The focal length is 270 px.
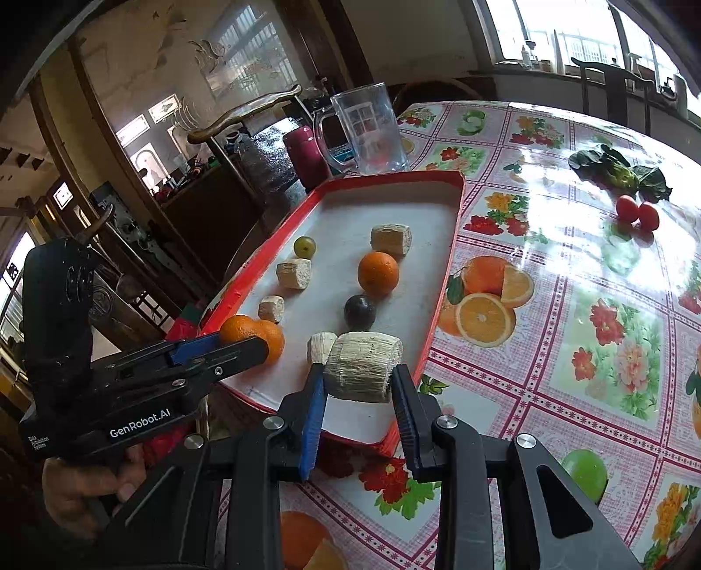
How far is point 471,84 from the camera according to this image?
110.8 cm

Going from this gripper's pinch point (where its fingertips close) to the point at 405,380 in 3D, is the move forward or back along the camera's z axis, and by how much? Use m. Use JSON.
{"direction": "back", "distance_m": 0.027}

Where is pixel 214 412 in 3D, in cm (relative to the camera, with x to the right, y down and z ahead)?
(-12.8, 9.9, 20.2)

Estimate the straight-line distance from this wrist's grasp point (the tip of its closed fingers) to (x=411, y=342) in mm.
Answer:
70

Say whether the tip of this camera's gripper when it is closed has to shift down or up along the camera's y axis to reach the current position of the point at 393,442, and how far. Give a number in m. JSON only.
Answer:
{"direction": "down", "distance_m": 0.036}

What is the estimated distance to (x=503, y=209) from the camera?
254 mm

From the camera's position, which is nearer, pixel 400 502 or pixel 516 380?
pixel 400 502

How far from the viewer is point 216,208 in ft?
3.408

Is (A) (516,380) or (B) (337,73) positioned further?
(B) (337,73)

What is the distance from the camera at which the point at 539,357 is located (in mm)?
146

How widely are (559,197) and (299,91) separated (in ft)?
2.990

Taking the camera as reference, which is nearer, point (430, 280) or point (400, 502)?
point (400, 502)

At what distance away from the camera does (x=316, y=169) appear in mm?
514

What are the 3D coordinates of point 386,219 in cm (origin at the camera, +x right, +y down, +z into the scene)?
(3.3, -9.4, 30.0)

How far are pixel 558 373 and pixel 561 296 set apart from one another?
0.068 m

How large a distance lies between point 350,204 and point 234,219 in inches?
38.22

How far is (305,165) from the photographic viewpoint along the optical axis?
50.6 cm

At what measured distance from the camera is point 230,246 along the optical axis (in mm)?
1161

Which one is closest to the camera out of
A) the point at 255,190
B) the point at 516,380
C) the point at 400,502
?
the point at 400,502

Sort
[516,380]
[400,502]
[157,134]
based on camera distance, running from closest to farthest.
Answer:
1. [400,502]
2. [516,380]
3. [157,134]

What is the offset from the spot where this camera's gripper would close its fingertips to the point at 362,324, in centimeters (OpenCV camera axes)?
(0.3, -2.0, 6.9)

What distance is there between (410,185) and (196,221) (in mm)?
1077

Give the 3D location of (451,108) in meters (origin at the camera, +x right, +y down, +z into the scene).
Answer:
(0.185, -0.382, 0.411)

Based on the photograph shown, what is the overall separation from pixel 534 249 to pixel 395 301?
0.456 feet

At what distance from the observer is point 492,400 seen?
0.142 meters

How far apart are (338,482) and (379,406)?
58 millimetres

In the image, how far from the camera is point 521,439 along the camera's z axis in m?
0.065
